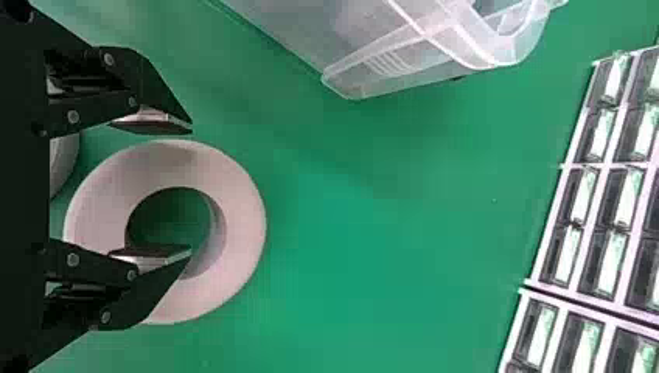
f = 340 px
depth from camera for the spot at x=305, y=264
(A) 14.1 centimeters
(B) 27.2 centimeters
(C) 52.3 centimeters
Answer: B
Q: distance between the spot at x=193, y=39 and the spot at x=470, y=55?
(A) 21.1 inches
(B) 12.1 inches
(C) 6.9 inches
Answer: C
